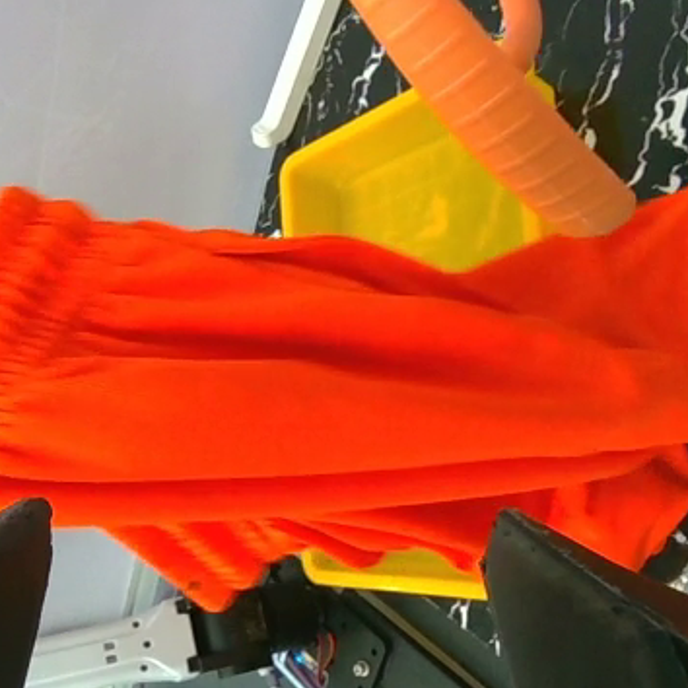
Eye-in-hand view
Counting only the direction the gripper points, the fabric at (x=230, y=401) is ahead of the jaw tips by 90 millimeters.
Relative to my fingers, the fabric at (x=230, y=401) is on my left.
